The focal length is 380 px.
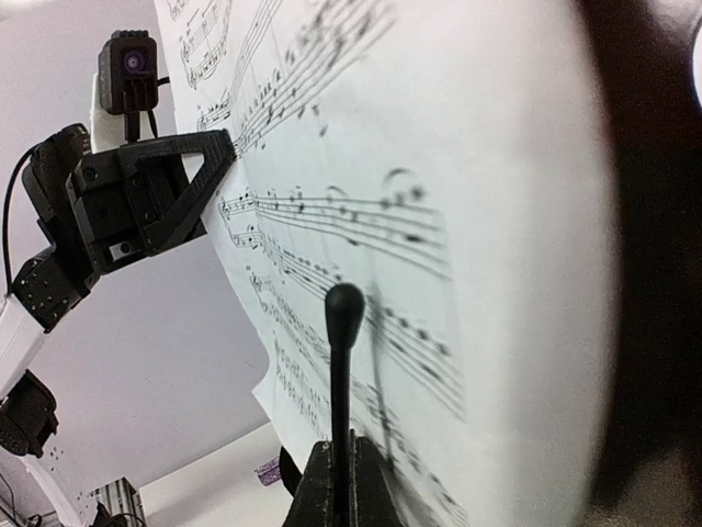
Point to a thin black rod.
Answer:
(342,329)

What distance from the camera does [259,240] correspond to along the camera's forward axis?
6.06 inches

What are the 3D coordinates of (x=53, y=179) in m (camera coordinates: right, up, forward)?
(-0.223, 0.065, 0.226)

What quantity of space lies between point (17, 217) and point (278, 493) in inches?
26.80

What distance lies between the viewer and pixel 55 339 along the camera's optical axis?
535 mm

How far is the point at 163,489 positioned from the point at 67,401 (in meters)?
0.280

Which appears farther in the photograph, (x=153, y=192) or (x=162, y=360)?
(x=162, y=360)

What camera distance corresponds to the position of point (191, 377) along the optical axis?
27.61 inches

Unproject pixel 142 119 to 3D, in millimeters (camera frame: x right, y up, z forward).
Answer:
(-130, 93, 207)

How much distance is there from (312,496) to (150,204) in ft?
0.602

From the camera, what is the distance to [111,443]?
24.38 inches

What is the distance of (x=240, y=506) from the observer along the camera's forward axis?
0.596 m

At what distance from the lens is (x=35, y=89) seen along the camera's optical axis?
438 millimetres

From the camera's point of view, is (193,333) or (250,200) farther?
(193,333)

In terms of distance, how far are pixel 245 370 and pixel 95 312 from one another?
335 millimetres

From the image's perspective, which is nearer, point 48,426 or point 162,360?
point 48,426

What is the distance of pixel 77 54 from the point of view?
0.463m

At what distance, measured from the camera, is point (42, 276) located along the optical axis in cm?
23.9
